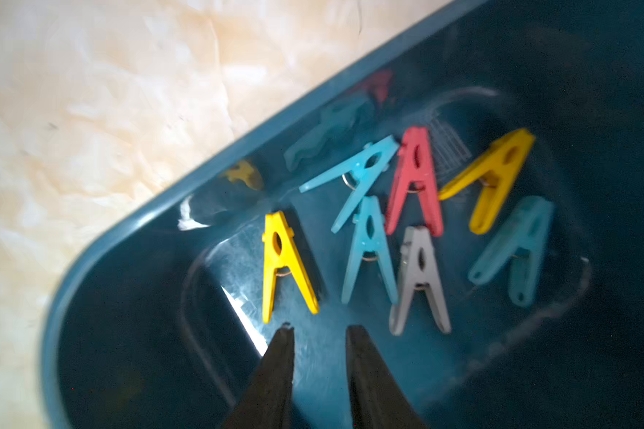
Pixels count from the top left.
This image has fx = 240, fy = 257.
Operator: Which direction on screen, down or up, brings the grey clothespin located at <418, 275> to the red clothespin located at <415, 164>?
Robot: up
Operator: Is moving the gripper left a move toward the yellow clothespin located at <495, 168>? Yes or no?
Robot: no
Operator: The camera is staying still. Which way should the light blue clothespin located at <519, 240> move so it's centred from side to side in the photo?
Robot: left
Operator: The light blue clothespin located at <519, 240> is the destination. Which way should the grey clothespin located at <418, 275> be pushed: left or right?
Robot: right
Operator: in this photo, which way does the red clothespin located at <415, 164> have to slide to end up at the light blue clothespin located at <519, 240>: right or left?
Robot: right
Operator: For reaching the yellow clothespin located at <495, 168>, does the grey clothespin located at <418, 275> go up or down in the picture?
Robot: up
